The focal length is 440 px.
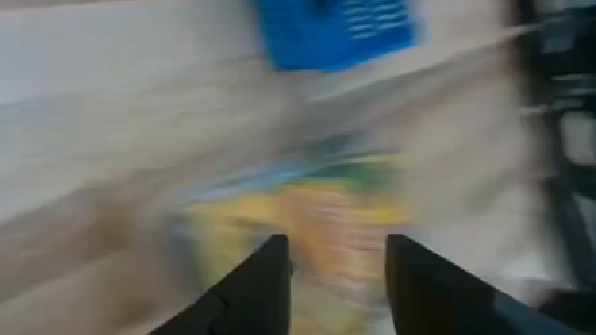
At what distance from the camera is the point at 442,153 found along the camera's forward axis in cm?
43.9

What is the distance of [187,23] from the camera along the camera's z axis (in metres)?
0.273

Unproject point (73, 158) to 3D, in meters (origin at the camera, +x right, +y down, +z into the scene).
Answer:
(-0.115, -0.004, 0.226)

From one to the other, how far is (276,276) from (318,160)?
0.831ft

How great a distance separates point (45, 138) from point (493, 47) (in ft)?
1.623

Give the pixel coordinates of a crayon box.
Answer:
(315, 233)

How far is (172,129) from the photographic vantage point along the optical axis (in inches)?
10.27

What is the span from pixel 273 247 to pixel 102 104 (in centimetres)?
18.0

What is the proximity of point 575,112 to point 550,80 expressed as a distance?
0.181ft

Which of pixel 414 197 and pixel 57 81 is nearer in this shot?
pixel 57 81

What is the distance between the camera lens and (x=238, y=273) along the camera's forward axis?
0.081 metres

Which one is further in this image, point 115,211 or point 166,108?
point 166,108

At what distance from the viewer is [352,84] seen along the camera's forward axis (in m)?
0.363

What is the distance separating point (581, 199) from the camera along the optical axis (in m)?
0.606

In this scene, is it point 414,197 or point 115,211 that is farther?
point 414,197

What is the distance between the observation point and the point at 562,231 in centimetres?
61.3

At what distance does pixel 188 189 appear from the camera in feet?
0.869

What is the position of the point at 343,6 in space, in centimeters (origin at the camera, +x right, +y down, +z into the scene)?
(3.7, -13.0, 35.5)
